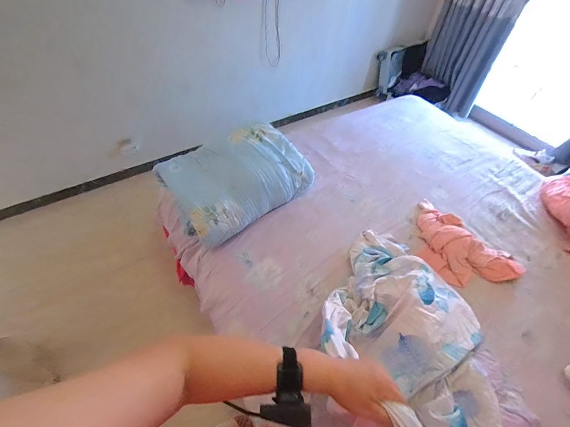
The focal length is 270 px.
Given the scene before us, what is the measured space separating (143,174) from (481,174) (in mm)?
2243

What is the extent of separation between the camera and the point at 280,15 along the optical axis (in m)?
1.932

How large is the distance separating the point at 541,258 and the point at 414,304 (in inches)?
29.08

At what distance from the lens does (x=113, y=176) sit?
197.8cm

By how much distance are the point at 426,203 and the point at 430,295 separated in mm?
522

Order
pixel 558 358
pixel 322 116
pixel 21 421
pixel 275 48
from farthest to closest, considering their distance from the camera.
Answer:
pixel 322 116
pixel 275 48
pixel 558 358
pixel 21 421

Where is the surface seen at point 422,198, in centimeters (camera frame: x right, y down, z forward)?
(68.0, -7.7, 135.6)

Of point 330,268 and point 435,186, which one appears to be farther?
point 435,186

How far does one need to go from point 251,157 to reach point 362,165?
0.681 metres

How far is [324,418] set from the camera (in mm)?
822

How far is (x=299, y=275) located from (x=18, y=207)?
223.6 centimetres

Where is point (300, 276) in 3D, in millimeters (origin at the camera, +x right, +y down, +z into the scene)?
(60, 252, 1095)

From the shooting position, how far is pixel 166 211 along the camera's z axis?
1.452 metres

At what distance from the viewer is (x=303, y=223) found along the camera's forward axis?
1.253 meters

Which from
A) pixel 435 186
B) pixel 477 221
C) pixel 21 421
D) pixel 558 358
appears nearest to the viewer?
pixel 21 421

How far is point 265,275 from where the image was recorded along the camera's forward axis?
1.097 metres

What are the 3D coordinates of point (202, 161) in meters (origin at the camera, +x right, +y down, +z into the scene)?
(-0.346, -0.220, 1.148)

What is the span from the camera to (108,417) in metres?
0.262

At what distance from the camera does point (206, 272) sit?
1151 mm

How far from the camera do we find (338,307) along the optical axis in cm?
80.9

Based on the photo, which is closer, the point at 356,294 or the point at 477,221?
the point at 356,294

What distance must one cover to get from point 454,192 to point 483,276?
18.87 inches

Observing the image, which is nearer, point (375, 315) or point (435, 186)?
point (375, 315)
